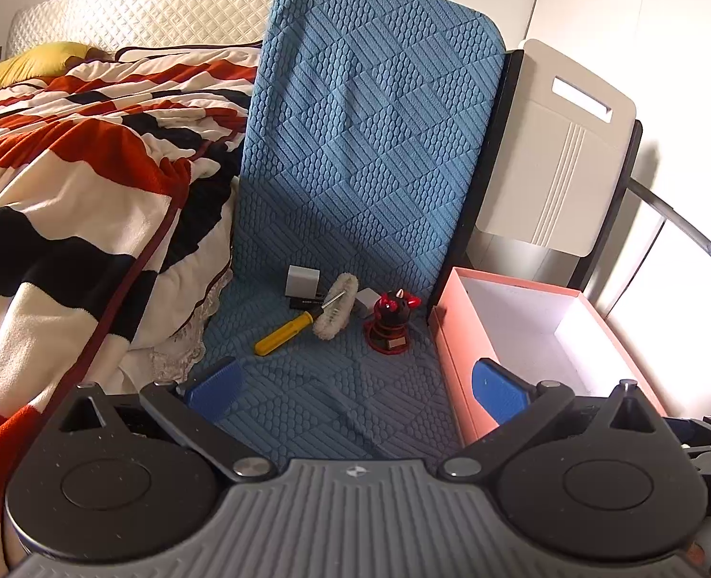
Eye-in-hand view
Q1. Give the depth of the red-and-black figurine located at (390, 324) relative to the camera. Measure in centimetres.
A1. 54.5

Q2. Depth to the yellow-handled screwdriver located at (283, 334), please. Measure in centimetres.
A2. 49.3

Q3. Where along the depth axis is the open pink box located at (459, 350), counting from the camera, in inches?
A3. 19.9

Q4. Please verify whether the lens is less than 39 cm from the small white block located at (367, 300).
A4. No.

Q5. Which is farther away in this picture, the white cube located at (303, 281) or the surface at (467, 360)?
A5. white cube located at (303, 281)

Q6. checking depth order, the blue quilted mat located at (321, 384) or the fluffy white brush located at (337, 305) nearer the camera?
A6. blue quilted mat

